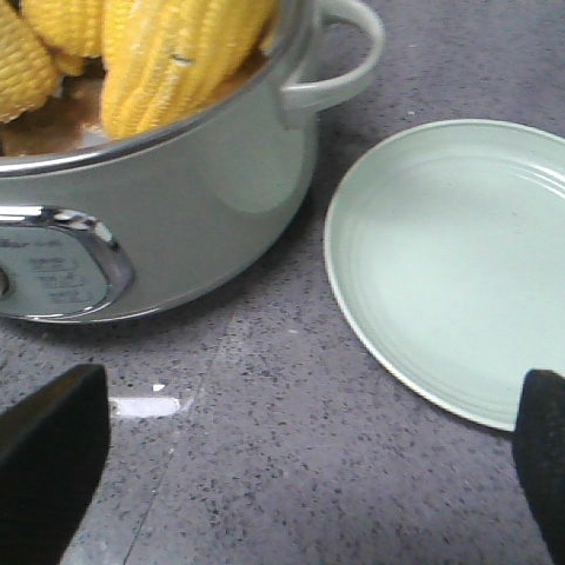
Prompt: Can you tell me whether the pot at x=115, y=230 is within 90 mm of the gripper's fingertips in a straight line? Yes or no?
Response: No.

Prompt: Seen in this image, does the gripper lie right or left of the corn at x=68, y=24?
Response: Right.

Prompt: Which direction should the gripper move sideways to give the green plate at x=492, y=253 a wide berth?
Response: Left.

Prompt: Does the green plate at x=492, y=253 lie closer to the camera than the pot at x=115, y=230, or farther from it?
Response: Farther.

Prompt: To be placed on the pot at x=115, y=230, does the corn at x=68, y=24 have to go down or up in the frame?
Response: Down.

